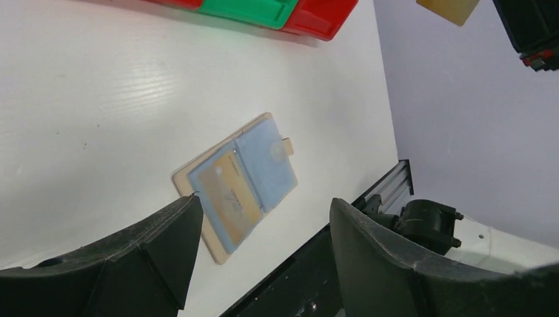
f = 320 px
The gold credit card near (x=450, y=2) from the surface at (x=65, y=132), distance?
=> 34.4 cm
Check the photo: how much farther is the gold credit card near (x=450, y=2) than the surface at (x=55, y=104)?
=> 8.5 cm
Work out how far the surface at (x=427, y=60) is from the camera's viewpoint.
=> 70.1 cm
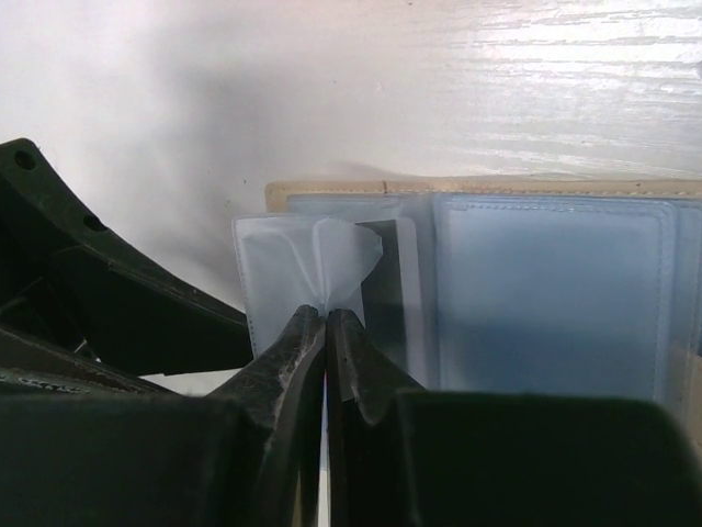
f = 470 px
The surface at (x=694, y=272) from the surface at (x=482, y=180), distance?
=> 5.6 cm
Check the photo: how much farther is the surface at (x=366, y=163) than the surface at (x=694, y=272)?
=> 5.5 cm
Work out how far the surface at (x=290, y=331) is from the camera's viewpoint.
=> 11.6 cm
